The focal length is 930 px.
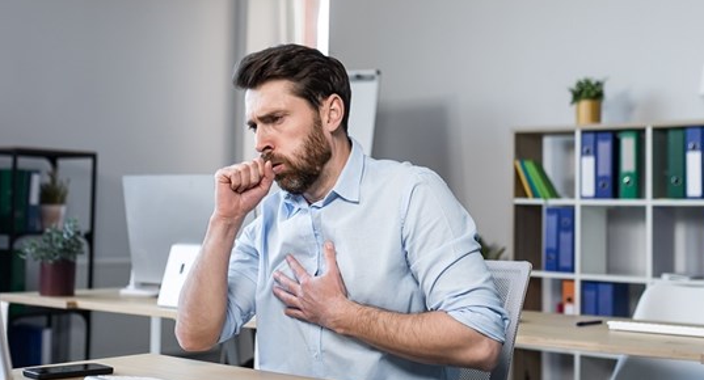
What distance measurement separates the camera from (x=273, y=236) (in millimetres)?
1958

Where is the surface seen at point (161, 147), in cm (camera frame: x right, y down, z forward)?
(-116, -26, 564)

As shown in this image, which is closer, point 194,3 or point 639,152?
point 639,152

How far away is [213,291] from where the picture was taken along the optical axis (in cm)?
187

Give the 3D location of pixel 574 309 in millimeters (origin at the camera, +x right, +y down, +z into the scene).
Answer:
(1057, 570, 4452)

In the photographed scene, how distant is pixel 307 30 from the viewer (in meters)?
6.26

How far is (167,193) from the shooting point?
3.39m

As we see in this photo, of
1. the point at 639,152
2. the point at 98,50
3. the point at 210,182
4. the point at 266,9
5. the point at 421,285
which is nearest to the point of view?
the point at 421,285

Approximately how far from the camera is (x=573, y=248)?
446 cm

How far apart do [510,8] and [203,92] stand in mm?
2030

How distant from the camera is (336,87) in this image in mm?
1904

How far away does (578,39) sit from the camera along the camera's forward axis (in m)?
4.85

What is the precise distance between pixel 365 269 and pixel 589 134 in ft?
9.50

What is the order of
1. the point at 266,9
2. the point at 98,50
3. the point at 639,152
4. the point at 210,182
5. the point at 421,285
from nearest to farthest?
the point at 421,285 → the point at 210,182 → the point at 639,152 → the point at 98,50 → the point at 266,9

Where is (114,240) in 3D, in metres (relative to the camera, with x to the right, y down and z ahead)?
(-1.38, 0.29, 5.37)

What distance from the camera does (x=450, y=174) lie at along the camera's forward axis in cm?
525

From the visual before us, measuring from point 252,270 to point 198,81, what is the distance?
4.07m

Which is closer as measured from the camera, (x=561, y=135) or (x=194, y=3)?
(x=561, y=135)

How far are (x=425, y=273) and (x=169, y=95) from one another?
4212mm

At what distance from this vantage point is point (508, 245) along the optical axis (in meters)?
4.92

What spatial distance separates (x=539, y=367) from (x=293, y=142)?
129 inches

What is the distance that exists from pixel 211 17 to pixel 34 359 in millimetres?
2623

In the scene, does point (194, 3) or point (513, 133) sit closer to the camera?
point (513, 133)
